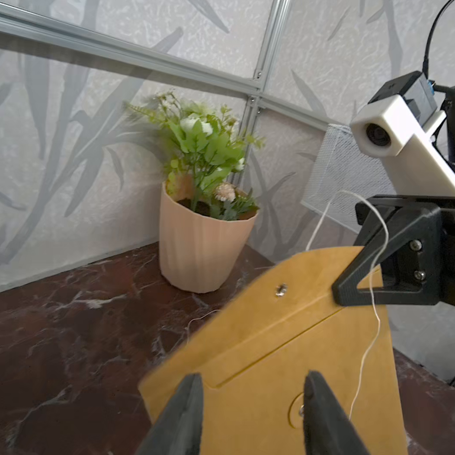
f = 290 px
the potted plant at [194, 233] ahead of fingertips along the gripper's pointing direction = 401 mm.
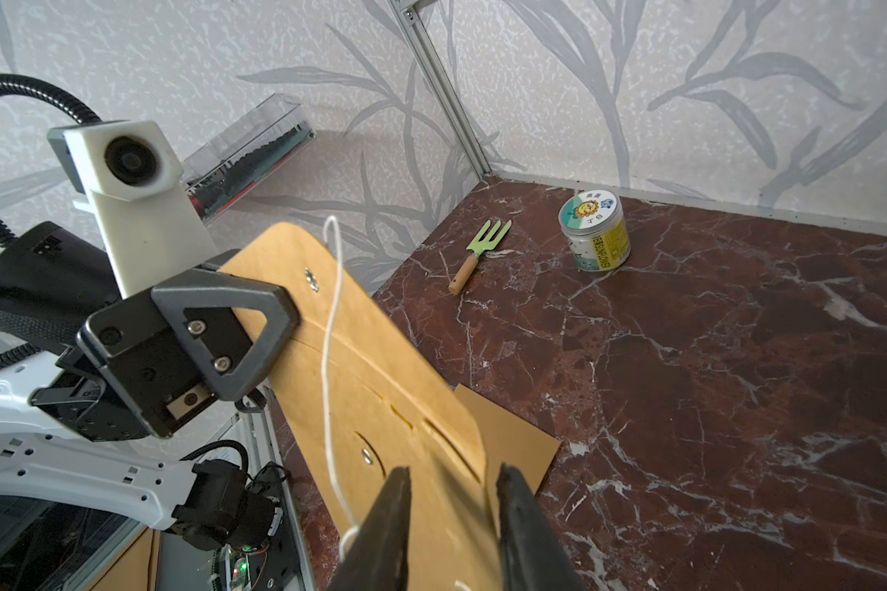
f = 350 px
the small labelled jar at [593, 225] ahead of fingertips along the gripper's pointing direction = 396 mm.
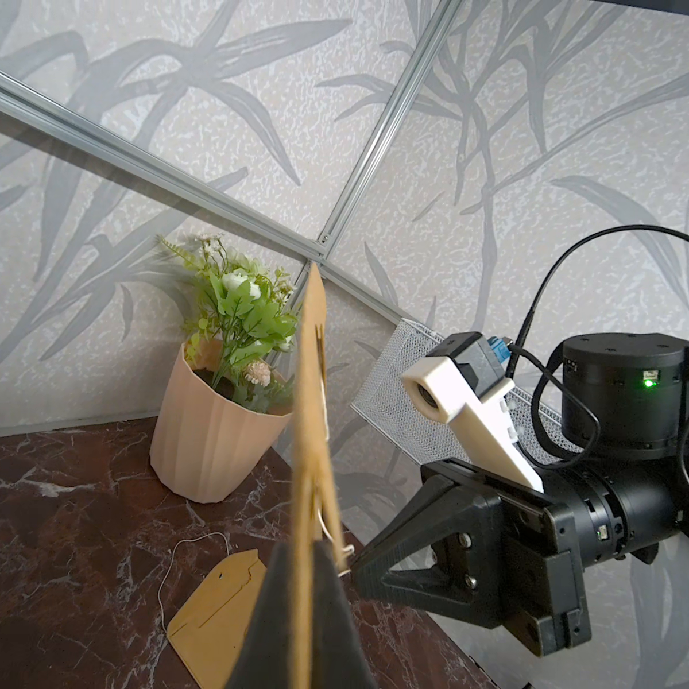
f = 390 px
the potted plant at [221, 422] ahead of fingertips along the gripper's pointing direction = 361 mm.
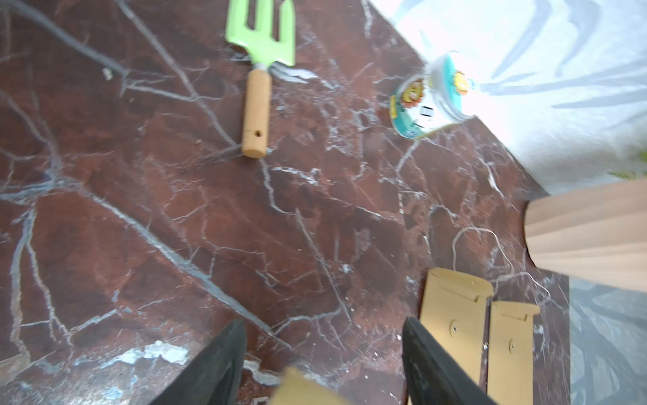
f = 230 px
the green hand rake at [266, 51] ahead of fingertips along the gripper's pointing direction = 219 mm.
